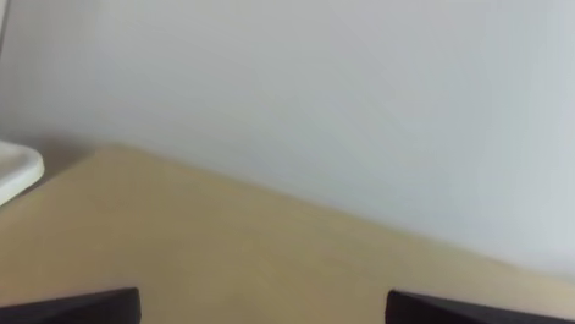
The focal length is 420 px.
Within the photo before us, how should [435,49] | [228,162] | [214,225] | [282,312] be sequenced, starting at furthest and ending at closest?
[228,162]
[435,49]
[214,225]
[282,312]

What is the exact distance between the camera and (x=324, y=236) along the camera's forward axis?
1.421 feet

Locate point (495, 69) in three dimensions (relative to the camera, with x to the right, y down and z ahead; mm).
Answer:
(335, -154, 612)

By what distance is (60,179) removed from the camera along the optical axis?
369mm

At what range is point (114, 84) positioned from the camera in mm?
668

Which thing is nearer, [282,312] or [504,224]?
[282,312]

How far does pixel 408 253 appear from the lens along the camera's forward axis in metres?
0.456

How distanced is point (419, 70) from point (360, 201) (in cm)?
23.3

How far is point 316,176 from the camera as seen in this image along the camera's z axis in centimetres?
68.3

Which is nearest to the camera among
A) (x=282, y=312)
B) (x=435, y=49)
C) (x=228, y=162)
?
(x=282, y=312)

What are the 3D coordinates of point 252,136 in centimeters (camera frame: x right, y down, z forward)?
(-5.6, -4.1, 67.2)

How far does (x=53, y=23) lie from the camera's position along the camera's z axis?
64.9cm

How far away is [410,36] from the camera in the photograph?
61.1 centimetres

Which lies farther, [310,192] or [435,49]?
[310,192]

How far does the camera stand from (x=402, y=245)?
47.3 cm

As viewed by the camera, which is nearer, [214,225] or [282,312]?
[282,312]

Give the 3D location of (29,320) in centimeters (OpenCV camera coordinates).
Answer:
(-4.3, 2.6, 5.7)

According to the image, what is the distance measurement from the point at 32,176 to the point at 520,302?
54.2 cm

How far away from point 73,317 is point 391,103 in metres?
0.619

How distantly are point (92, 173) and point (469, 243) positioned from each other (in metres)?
0.620

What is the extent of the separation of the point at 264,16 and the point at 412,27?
0.226 meters

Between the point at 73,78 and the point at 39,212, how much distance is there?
0.447 metres

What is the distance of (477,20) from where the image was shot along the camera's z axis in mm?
593
